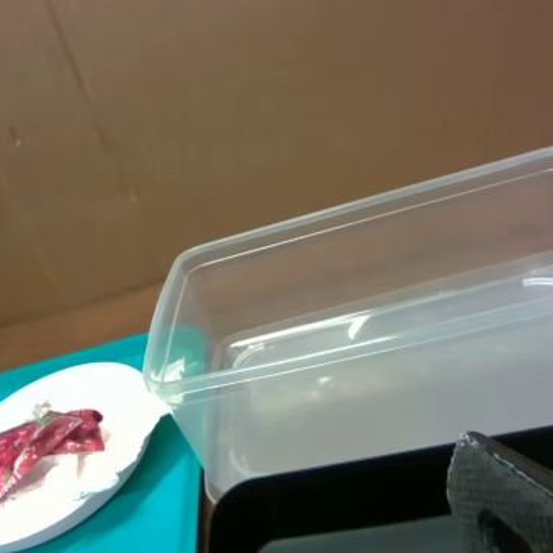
In the end effector frame, the vertical misalignment between the approach axis and the plate at (71, 483) is 0.214 metres down.
In camera coordinates, the plate at (71, 483) has a depth of 0.357 metres.
Along the tool axis, the teal tray at (146, 521) sits beyond the tool tip by 0.153 metres.
